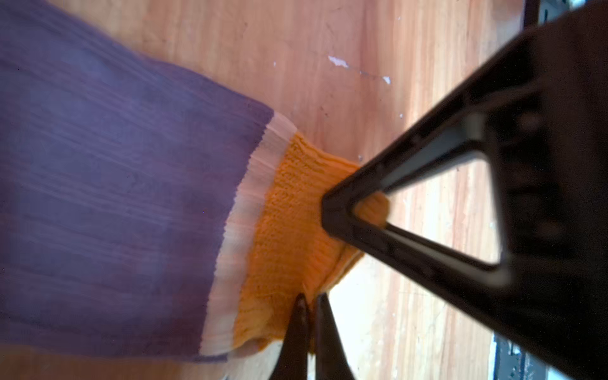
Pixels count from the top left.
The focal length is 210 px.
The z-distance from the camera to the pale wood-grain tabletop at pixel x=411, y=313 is 138mm.
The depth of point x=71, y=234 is 64mm.
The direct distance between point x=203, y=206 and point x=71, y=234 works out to 36mm.
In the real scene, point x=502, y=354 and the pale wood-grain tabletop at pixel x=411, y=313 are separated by 148mm, point to point.
